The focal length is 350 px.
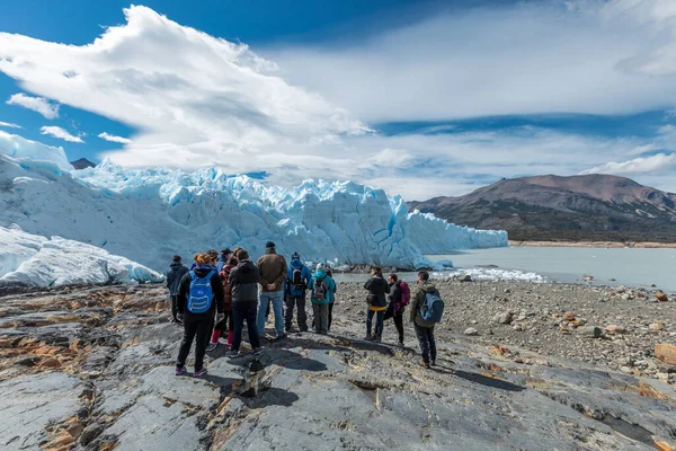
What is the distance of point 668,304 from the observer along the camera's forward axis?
15789 millimetres

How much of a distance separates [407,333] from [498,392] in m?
4.87

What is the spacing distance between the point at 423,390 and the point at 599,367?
19.9ft

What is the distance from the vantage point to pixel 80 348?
5883 mm

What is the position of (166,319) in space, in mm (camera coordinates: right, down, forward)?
(-3807, 2085, 7859)

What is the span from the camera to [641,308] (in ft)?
48.7

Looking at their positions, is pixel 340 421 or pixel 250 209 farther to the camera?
pixel 250 209

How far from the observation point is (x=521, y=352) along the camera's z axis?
852 centimetres

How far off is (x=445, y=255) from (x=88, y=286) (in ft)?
160

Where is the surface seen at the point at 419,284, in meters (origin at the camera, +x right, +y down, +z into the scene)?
(1.28, 0.93, 5.56)

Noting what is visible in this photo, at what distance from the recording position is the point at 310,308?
46.5 feet

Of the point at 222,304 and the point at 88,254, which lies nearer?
the point at 222,304

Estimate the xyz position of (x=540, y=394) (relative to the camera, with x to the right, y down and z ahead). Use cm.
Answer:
(286, 238, 501)

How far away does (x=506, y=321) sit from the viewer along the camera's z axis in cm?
1210

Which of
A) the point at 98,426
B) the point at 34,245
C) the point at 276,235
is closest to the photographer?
the point at 98,426

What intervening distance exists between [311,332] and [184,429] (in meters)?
3.83

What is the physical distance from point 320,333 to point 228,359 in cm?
214

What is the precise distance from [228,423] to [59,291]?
14011 millimetres

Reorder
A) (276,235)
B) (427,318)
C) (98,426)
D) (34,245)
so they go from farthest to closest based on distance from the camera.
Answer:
(276,235), (34,245), (427,318), (98,426)

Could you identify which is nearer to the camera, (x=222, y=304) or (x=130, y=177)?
(x=222, y=304)

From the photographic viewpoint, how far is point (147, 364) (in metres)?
4.95

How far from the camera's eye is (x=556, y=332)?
1093cm

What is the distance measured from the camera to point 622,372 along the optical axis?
24.2ft
